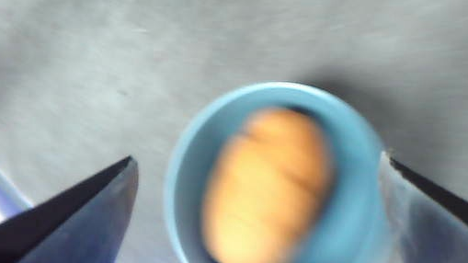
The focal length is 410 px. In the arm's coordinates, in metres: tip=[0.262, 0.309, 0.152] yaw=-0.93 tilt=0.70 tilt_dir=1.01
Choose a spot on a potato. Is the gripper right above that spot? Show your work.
Potato: at (266, 188)
Where the gripper would land: (311, 180)
Error right in the picture ≈ -0.024 m
Error up in the picture ≈ -0.005 m
Picture right, in the arm's axes = (cos(yaw), sin(yaw)) = (cos(-0.93), sin(-0.93)) = (0.598, -0.802)
Picture up, in the arm's axes = (-sin(yaw), cos(yaw)) = (0.802, 0.598)
Move = error right · picture right + error up · picture up = -0.024 · (0.598, -0.802) + (-0.005) · (0.802, 0.598) = (-0.018, 0.016) m
Goal = tip + move = (0.262, 0.309) + (-0.018, 0.016) = (0.244, 0.325) m
Length of the move = √((-0.018)² + 0.016²) = 0.024 m
Lined up (within 0.02 m)? 0.024 ≥ 0.02, so no
